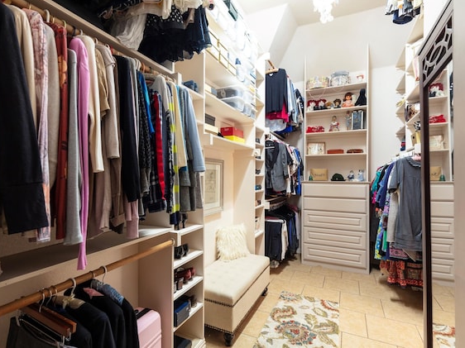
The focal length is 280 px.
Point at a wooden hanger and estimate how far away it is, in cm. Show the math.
Location: (50, 319)
Opposite edges: (24, 307), (74, 331)
Apparent size = √((74 - 24)² + (331 - 307)²) = 55 px
True size ≈ 19.5 cm
Depth = focal length × true size / apparent size = 280 × 19.5 / 55 = 99.3 cm
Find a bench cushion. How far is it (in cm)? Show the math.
Location: (232, 278)
Opposite edges: (204, 294), (268, 258)
Apparent size = √((268 - 204)² + (294 - 258)²) = 73 px
True size ≈ 54.9 cm
Depth = focal length × true size / apparent size = 280 × 54.9 / 73 = 210.6 cm
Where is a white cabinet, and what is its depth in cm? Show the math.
Location: (337, 197)
Opposite edges: (335, 267), (366, 57)
Apparent size = √((366 - 335)² + (267 - 57)²) = 212 px
True size ≈ 258.1 cm
Depth = focal length × true size / apparent size = 280 × 258.1 / 212 = 340.9 cm
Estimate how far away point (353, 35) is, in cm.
336.2
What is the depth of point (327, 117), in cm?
380.5
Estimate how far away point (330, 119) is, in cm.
378.1
